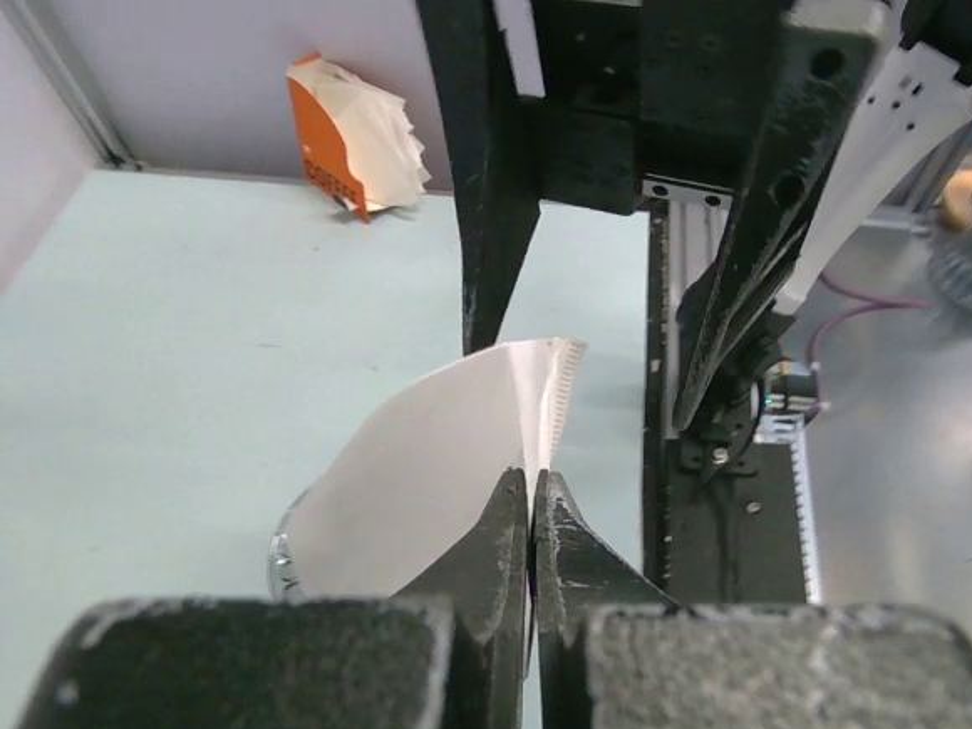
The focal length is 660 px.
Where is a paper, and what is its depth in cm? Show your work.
Location: (356, 129)
Opposite edges: (344, 69), (376, 210)
Apparent size = sqrt((376 - 344)**2 + (210 - 69)**2) = 145 px
Actual size ~ 15.9 cm
Distance = focal length * actual size / apparent size = 660 * 15.9 / 145 = 72.4 cm
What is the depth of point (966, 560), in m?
0.564
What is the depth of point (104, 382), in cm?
64.9
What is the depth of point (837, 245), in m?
0.486
